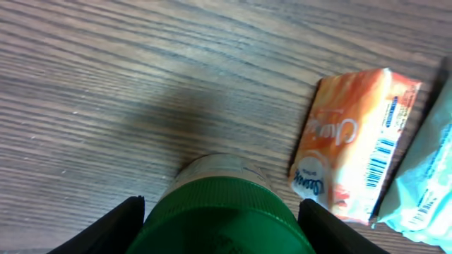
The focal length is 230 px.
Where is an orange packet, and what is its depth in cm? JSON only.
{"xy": [353, 141], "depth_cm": 10.8}
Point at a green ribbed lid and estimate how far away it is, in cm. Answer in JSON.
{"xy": [219, 222], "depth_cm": 6.5}
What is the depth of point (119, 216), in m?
0.074
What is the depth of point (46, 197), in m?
0.140
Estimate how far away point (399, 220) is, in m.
0.147
